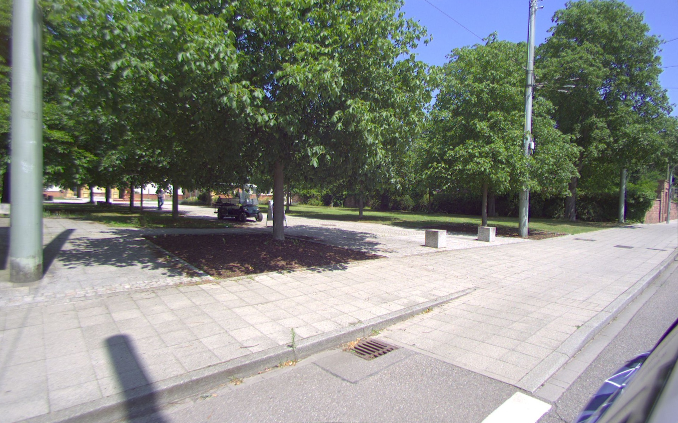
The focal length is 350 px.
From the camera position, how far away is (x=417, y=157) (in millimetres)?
21194

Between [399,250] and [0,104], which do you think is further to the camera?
[0,104]

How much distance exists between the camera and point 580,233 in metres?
16.5

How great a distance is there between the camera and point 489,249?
401 inches

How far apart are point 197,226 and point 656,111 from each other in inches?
1125

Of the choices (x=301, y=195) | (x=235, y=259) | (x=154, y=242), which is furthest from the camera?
(x=301, y=195)

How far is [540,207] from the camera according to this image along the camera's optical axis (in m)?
30.3

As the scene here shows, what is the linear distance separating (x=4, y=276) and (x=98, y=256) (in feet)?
5.09

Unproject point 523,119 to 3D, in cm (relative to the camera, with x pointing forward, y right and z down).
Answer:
(1450, 782, -351)

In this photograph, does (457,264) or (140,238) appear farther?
(140,238)

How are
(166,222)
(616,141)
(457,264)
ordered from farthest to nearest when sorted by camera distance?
(616,141) → (166,222) → (457,264)

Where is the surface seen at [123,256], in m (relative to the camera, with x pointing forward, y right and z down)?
(6.73, -4.06, 0.90)

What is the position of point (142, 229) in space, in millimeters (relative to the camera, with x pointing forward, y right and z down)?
(10764, -5883, 650)

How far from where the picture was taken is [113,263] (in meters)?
6.13

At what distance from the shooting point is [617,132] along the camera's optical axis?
2112 centimetres

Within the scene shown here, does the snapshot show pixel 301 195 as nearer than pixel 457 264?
No

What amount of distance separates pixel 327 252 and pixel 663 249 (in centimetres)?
1159

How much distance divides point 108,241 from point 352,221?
12797 mm

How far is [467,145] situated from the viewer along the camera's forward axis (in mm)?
14815

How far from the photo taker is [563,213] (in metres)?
29.0

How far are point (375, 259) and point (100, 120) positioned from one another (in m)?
5.96

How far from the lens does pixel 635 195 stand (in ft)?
86.5

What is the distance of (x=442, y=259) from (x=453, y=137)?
11496 millimetres
